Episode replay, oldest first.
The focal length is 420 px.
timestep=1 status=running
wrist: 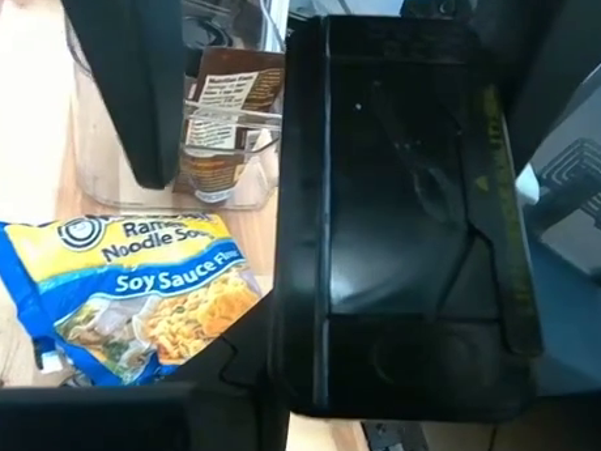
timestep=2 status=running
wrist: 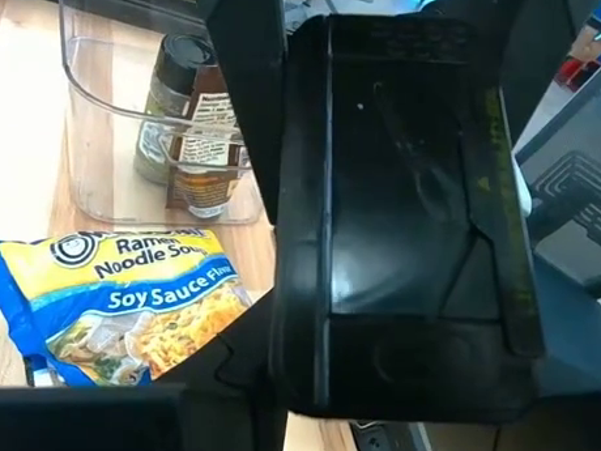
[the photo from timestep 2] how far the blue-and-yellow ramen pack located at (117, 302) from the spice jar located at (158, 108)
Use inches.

I'd say 4.9 in.

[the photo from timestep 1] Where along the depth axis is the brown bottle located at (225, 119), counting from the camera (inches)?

10.7 in from the camera.

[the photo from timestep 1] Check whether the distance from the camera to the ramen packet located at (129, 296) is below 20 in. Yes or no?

Yes.

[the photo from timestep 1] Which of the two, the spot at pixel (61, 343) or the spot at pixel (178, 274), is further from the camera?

The spot at pixel (178, 274) is further.

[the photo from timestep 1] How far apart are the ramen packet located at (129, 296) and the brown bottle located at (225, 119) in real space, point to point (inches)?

Best guess: 4.9 in.

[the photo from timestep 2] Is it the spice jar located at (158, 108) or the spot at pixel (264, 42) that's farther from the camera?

That's the spice jar located at (158, 108).

